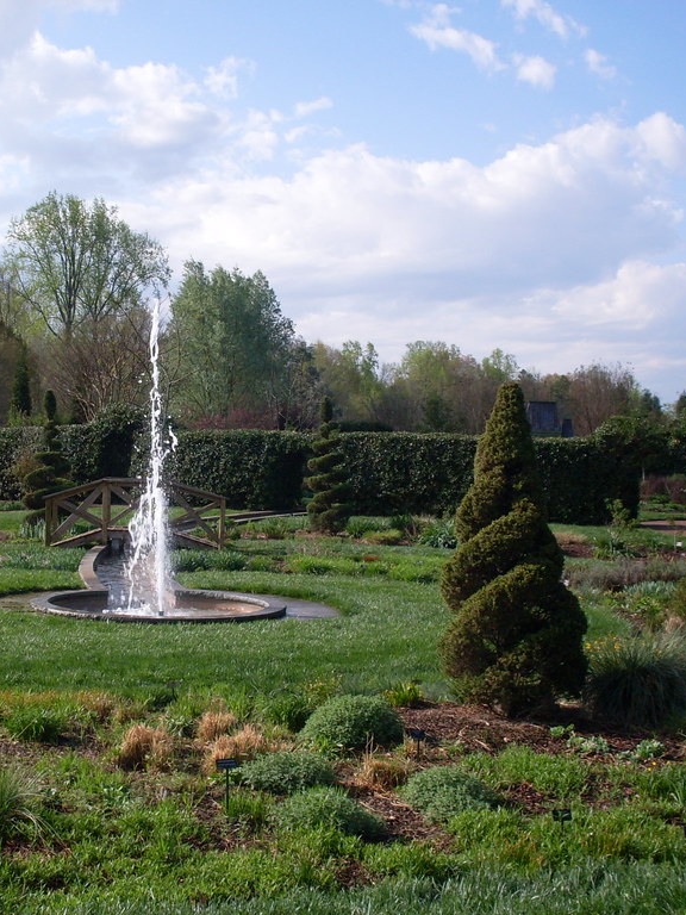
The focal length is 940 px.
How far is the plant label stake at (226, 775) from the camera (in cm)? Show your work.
Edges: (217, 759), (228, 813)
Physical span: about 28.7 cm
Span in pixels = sqrt((228 - 217)^2 + (813 - 759)^2) = 55 px
Distance from the camera = focal length * physical span / span in pixels = 940 * 28.7 / 55 = 490.5 cm
